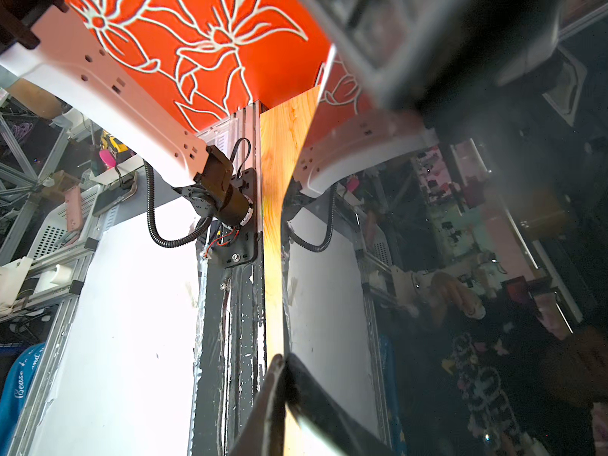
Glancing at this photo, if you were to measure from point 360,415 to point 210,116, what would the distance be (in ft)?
2.249

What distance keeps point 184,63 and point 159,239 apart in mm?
407

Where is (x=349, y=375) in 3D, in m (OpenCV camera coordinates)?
(0.052, 0.156, 0.293)

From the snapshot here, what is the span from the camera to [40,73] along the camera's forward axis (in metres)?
0.232

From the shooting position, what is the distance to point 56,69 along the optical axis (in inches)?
9.15

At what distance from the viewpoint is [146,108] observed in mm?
299

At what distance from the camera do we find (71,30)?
239mm

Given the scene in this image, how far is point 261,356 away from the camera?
375 mm

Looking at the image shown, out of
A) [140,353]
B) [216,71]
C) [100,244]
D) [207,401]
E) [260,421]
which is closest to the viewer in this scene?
[260,421]

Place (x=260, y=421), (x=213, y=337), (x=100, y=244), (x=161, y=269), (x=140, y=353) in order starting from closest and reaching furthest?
(x=260, y=421)
(x=213, y=337)
(x=140, y=353)
(x=161, y=269)
(x=100, y=244)

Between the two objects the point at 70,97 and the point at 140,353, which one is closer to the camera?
the point at 70,97

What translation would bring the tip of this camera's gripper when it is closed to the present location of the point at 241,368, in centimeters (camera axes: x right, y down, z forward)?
(-9.1, 14.4, 28.5)

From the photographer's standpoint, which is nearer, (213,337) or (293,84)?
(213,337)

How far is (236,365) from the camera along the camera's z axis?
38.6 centimetres

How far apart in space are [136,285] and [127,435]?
0.247m

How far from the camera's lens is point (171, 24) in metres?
0.499

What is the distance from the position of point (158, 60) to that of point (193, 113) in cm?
13.0

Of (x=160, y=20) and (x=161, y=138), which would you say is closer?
(x=161, y=138)

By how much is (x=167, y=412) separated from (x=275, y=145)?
1.573 feet

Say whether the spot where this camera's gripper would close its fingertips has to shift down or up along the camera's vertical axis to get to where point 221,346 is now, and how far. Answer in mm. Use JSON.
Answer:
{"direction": "down", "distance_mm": 125}

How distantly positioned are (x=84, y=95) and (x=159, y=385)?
40.4 centimetres

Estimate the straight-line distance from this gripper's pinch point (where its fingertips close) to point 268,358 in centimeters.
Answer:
30.2

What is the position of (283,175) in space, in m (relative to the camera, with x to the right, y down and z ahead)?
(-0.041, -0.098, 0.504)

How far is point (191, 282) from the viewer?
0.486 m

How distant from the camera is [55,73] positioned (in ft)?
0.768

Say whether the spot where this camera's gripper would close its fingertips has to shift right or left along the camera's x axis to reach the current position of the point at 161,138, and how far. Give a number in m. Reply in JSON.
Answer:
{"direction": "left", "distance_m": 0.175}

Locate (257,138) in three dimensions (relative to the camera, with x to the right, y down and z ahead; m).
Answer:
(-0.109, -0.195, 0.585)
